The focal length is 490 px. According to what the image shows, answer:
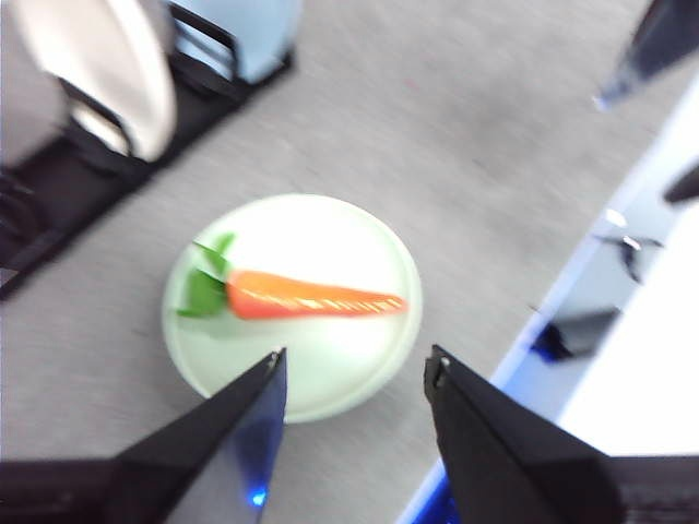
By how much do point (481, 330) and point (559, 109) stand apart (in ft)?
0.91

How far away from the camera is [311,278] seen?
43.4cm

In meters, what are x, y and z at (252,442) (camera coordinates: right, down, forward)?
(-0.021, 0.036, 0.100)

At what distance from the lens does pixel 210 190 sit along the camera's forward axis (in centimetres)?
49.1

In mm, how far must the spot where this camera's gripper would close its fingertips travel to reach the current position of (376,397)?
267

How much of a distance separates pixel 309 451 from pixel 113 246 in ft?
0.86

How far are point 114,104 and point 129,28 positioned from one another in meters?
0.13

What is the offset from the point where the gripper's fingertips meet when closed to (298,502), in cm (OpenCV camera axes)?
(-4.1, 14.3, 22.0)

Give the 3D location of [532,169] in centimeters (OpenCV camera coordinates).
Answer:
(17.4, -9.3, 49.4)

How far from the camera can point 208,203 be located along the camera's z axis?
0.48 meters

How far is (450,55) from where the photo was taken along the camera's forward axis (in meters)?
0.58

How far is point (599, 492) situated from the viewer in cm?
5.6

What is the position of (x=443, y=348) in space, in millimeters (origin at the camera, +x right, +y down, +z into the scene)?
(71, 70, 405)

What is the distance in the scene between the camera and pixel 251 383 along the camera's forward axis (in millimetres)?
106

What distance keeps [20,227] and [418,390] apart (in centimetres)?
38.0

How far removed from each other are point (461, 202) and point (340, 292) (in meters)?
0.15

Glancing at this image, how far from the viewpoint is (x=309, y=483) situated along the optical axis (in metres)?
0.36

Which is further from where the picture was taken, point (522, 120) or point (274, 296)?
point (522, 120)

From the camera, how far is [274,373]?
0.369 feet

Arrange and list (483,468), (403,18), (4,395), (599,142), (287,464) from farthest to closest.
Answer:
(403,18), (599,142), (4,395), (287,464), (483,468)

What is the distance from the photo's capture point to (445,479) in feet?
1.20

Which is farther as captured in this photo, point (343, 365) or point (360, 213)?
point (360, 213)

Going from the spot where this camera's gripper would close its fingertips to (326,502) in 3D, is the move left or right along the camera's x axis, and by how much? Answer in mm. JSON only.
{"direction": "left", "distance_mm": 22}

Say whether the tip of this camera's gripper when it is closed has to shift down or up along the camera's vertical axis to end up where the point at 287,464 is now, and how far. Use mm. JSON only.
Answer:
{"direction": "down", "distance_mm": 121}

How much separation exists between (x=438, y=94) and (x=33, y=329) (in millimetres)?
455

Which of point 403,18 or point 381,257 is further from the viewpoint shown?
point 403,18

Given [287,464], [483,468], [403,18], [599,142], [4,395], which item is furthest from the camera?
[403,18]
